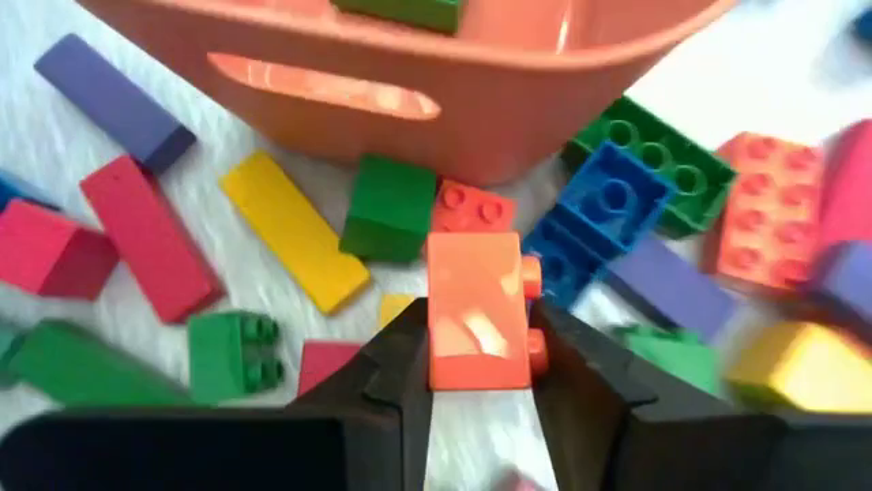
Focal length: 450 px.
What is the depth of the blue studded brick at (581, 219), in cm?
16.4
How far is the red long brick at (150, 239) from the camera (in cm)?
18.1
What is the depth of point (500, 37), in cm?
21.8
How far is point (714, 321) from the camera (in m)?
0.175
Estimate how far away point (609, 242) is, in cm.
16.1
